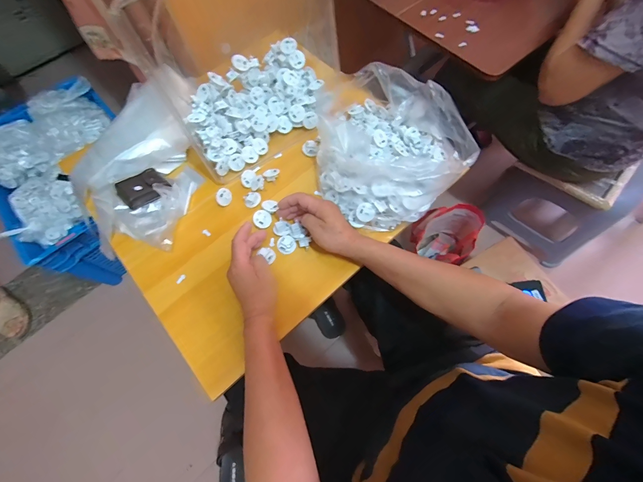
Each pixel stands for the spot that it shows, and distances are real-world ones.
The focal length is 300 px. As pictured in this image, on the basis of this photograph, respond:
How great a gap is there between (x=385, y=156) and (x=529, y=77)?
51.6cm

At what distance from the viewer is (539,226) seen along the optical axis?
2.979ft

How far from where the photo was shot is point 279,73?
59.5cm

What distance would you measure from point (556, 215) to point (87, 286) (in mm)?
1522

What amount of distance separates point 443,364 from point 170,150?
658mm

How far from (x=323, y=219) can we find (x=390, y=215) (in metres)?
0.121

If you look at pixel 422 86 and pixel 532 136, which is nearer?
pixel 422 86

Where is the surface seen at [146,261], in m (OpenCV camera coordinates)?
(-0.302, 0.036, 0.513)

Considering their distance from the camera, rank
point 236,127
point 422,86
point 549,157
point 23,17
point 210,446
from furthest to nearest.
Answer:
point 23,17 > point 210,446 > point 549,157 > point 236,127 > point 422,86

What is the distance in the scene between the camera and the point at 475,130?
3.762 feet

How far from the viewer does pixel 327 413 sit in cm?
58.7

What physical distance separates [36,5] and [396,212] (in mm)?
1856

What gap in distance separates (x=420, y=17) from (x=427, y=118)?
0.335 meters

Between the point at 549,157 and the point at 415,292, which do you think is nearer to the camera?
the point at 415,292

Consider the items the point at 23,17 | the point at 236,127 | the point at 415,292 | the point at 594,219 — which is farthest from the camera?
the point at 23,17

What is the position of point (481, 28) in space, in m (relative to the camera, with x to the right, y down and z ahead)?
(0.356, -0.474, 0.662)

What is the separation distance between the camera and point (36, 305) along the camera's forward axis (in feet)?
3.346

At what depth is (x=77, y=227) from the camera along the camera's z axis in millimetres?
802

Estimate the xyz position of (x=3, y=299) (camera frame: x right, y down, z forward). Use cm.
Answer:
(-105.9, 19.6, 99.1)

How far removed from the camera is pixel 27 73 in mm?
1429

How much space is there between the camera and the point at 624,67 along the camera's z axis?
0.488 metres

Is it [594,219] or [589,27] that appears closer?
[589,27]

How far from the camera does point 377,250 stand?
45.1cm
